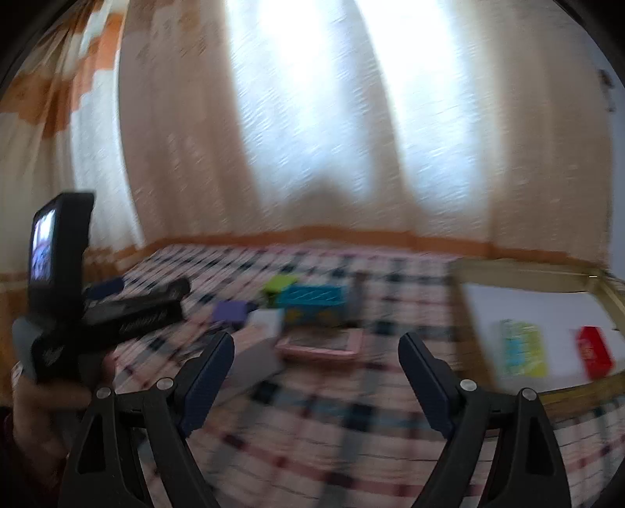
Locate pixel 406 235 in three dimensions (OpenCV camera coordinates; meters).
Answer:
(0.156, -0.057, 0.389)

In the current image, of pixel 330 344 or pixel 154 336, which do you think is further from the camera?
pixel 154 336

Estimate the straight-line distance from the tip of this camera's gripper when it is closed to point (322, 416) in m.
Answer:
0.080

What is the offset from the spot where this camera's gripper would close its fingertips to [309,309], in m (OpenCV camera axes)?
(-0.006, 0.002, 0.101)

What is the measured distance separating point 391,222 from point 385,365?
258mm

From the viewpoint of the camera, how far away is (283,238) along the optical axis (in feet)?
1.523

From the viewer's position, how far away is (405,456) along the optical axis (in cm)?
11.6

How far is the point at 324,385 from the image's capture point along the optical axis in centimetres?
18.5

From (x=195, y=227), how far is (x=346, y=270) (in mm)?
394

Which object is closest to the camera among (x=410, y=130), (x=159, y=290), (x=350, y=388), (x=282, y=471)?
(x=282, y=471)

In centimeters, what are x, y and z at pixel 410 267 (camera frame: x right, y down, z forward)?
(14.5, -0.3, 34.6)

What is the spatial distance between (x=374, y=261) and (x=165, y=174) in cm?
52.3

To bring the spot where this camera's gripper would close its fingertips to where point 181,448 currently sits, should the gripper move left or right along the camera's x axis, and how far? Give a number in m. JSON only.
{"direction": "left", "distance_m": 0.035}

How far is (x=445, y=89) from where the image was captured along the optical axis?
0.233m

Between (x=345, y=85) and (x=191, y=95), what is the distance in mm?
317

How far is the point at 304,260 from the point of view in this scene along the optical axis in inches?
16.09

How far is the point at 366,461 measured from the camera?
4.69 inches

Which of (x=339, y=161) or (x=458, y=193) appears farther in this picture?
(x=339, y=161)

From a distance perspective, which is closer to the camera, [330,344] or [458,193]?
[330,344]

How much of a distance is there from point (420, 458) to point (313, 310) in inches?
6.43

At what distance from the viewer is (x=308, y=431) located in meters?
0.146

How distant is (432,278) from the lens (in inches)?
12.40

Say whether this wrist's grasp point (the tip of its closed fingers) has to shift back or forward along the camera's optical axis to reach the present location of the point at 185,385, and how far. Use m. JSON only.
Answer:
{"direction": "back", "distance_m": 0.063}

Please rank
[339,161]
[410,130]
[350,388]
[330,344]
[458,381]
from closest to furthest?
[458,381]
[350,388]
[330,344]
[410,130]
[339,161]

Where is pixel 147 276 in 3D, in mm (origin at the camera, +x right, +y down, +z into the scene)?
(-364, 16, 428)

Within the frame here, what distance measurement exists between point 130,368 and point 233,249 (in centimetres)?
33.6

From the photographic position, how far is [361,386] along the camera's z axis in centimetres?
18.0
